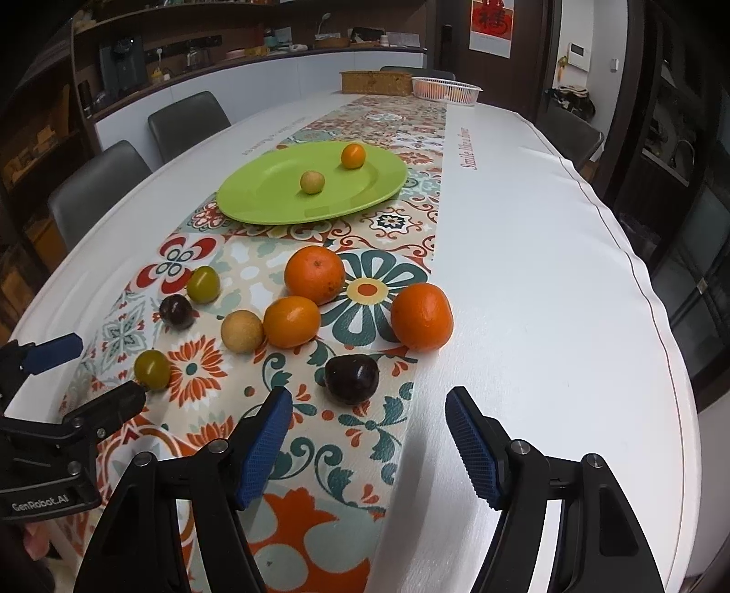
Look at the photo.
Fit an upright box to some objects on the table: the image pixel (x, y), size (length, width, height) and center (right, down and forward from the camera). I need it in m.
1. dark cherry: [351, 379]; [0.027, 0.023, 0.022]; [-0.007, 0.045, 0.143] m

